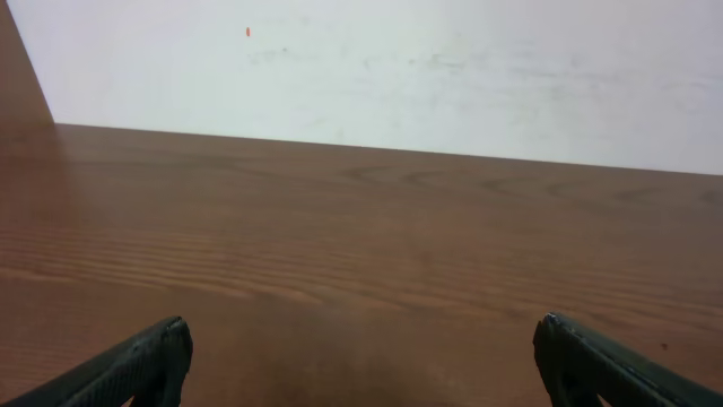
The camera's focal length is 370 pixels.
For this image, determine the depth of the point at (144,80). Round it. 0.56m
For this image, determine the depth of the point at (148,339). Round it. 0.08m
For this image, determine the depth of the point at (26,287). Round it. 0.31m
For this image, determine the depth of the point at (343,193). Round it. 0.48m
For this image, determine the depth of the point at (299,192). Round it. 0.48m
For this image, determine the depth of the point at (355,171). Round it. 0.54m
